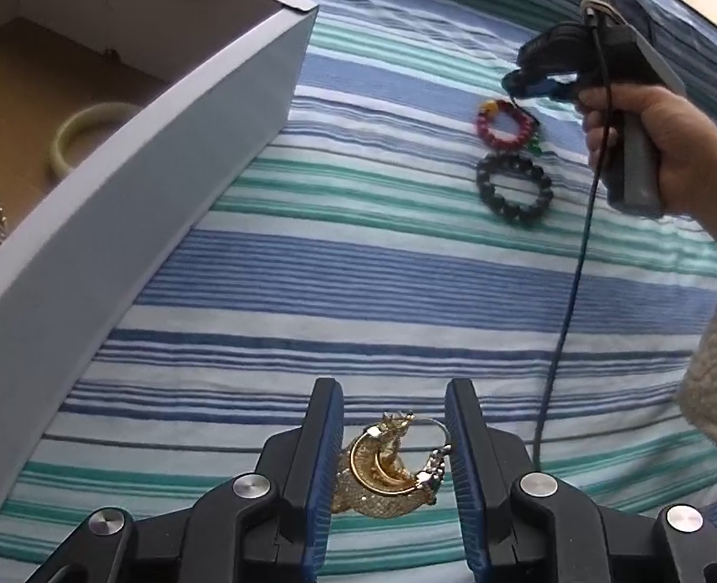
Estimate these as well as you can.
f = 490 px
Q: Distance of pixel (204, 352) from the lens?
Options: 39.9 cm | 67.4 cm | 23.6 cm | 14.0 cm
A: 23.6 cm
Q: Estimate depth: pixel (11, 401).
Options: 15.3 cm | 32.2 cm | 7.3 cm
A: 15.3 cm
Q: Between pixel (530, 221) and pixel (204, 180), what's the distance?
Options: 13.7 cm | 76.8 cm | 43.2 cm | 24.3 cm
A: 24.3 cm
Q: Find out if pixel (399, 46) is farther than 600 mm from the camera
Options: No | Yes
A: No
